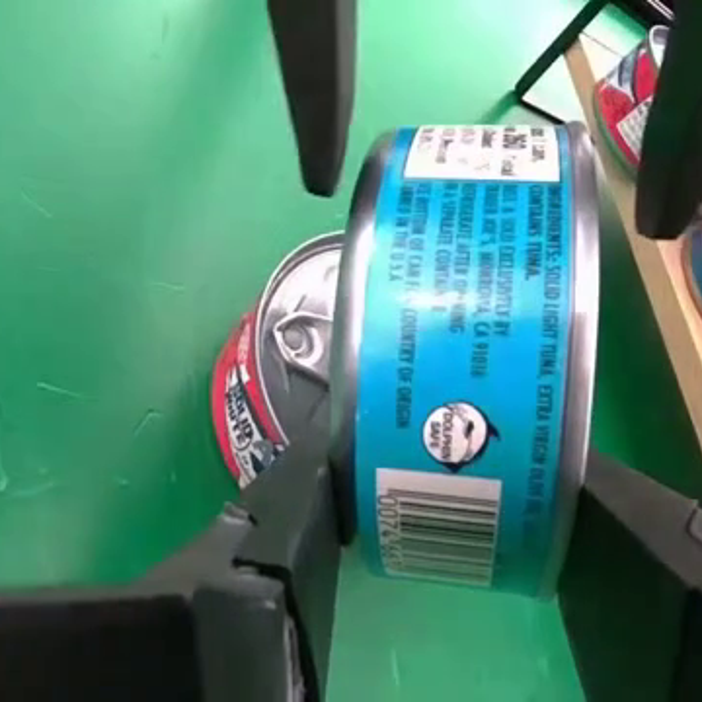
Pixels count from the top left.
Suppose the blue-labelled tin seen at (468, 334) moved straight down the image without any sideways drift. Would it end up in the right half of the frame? yes
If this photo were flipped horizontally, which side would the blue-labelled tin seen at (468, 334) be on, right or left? left
